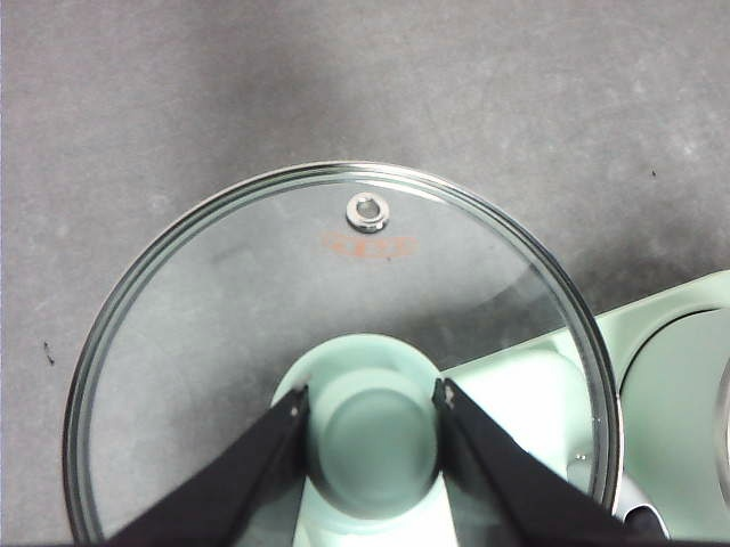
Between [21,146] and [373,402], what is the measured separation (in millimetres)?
371

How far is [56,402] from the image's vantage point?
0.332 metres

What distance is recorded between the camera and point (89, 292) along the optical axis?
13.65 inches

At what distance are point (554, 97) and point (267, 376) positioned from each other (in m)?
0.307

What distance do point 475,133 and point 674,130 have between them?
6.50 inches

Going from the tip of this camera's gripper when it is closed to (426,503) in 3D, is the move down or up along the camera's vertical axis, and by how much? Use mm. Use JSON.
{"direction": "down", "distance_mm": 22}

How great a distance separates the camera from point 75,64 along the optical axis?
1.228 feet

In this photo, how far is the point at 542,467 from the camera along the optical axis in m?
0.082

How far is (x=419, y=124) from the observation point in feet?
1.299

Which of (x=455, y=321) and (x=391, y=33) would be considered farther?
(x=391, y=33)

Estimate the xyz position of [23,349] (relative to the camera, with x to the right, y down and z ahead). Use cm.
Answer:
(-22.6, 4.9, 33.6)

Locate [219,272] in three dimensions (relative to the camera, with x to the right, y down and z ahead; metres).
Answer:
(-0.105, -0.001, 0.353)

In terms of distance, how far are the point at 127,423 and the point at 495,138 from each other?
1.081 ft

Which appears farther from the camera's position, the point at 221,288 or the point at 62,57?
the point at 62,57

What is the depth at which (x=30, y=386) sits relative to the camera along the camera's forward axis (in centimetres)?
33.2

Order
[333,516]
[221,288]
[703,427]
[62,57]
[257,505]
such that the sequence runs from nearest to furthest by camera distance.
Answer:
[257,505] → [333,516] → [703,427] → [221,288] → [62,57]

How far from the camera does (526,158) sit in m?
0.400

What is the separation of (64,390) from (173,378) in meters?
0.068

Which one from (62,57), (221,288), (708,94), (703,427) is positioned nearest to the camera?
(703,427)

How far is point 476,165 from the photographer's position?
39.5 centimetres

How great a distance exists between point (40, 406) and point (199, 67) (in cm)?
25.7

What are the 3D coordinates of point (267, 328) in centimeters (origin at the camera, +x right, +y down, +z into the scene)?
(-7.2, 3.7, 35.1)

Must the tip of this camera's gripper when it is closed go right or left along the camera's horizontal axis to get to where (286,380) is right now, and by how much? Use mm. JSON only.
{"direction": "left", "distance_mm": 22}

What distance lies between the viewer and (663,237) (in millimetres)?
401

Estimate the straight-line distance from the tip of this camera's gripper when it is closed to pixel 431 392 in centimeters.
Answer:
1.6

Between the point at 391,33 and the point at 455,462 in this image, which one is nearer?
the point at 455,462

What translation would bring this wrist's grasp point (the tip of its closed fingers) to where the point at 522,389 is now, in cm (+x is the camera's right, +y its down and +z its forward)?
(7.0, 2.6, 12.5)
